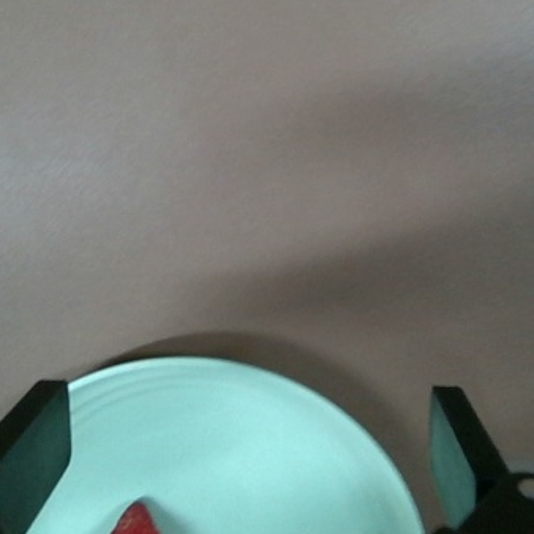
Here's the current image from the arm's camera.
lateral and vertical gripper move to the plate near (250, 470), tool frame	0.01m to the left; 0.07m down.
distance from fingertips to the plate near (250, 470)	0.12m.
